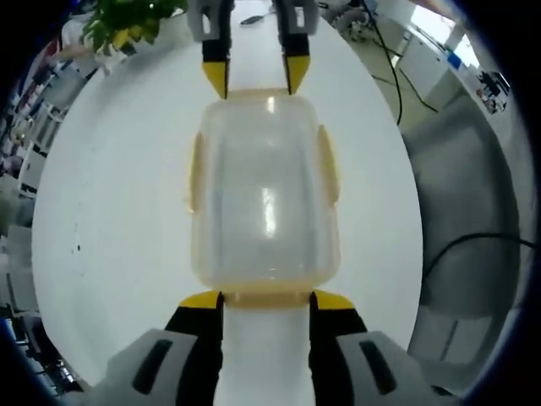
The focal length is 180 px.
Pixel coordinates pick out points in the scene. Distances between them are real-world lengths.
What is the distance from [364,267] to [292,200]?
0.12 metres

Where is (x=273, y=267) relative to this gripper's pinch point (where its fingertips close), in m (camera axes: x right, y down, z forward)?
(0.009, 0.009, 0.050)

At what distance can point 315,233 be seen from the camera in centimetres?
19.0

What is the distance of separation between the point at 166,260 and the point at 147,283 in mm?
49

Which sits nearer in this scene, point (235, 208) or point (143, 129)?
point (235, 208)

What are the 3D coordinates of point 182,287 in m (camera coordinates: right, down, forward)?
(-0.101, 0.092, 0.180)

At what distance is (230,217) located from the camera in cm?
19.4

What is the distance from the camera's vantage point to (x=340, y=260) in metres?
0.18

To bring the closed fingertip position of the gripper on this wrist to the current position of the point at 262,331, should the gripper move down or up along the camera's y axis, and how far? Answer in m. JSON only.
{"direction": "down", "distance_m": 0.088}

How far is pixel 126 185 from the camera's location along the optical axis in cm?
20.9

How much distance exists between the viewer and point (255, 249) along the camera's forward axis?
7.03 inches

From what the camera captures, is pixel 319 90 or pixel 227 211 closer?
pixel 227 211

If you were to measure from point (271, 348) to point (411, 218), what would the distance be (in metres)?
0.25

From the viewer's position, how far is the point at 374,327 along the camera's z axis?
164 mm

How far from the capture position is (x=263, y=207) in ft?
0.64

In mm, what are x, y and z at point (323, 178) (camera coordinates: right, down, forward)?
(68, -38, 206)

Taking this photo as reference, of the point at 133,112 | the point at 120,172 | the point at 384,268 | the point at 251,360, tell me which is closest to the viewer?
the point at 251,360

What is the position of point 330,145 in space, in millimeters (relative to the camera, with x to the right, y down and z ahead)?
(84, -86, 217)

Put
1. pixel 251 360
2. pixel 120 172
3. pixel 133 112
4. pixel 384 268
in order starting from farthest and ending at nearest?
1. pixel 133 112
2. pixel 120 172
3. pixel 384 268
4. pixel 251 360

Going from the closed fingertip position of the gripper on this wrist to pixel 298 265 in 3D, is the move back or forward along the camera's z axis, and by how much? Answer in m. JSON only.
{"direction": "forward", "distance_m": 0.056}

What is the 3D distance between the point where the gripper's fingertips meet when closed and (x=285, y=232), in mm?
71

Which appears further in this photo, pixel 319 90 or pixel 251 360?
pixel 319 90

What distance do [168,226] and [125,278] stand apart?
0.371 ft

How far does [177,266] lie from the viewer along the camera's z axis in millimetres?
185

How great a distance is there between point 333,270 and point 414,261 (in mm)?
136

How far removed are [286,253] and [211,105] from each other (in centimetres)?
24.1

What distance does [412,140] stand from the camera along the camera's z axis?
0.735 ft
